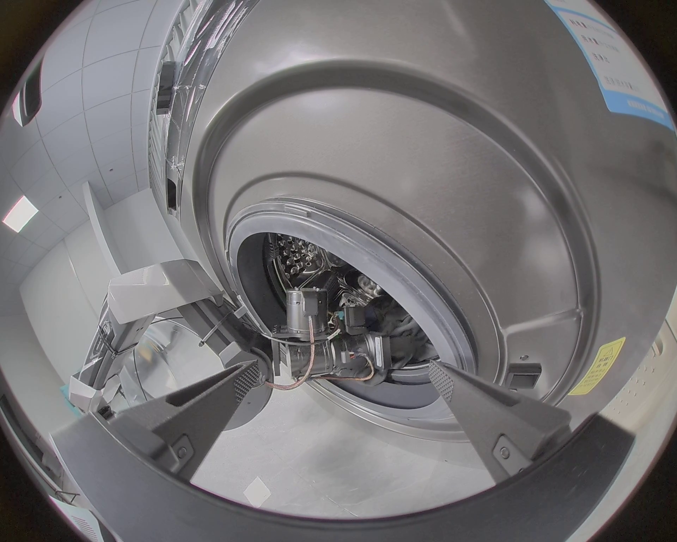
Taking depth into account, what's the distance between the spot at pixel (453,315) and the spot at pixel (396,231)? 52mm.
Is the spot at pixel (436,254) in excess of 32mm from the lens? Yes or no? Yes.
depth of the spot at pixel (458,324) 83mm.
